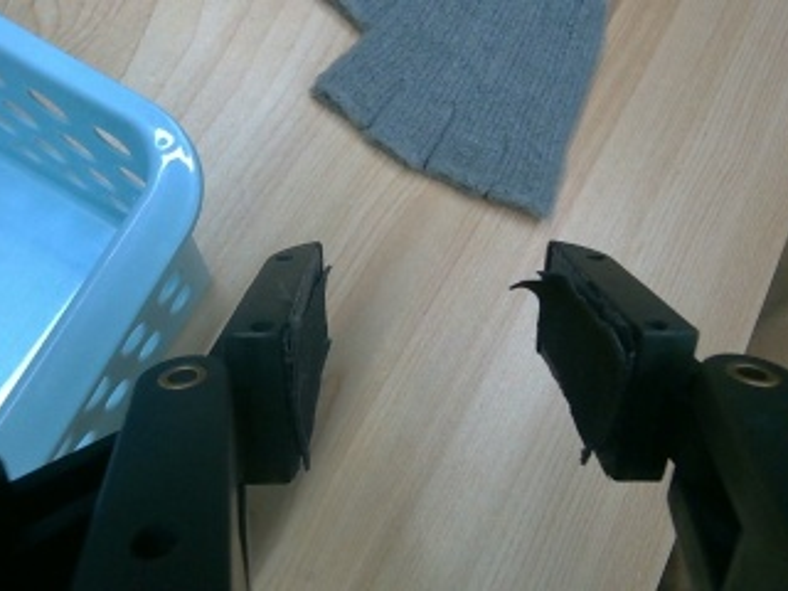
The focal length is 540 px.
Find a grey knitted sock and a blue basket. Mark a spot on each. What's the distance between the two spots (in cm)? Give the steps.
Grey knitted sock: at (459, 82), depth ≈ 20.1 cm
Blue basket: at (40, 272), depth ≈ 16.3 cm
Difference in the image plane ≈ 15.2 cm
Depth difference = 20.1 − 16.3 = 3.8 cm
Straight-line distance = √(difference in the image plane² + depth difference²) = √(15.2² + 3.8²) = 15.7 cm
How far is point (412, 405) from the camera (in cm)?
17.4
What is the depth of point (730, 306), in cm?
20.2
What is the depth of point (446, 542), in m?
0.17
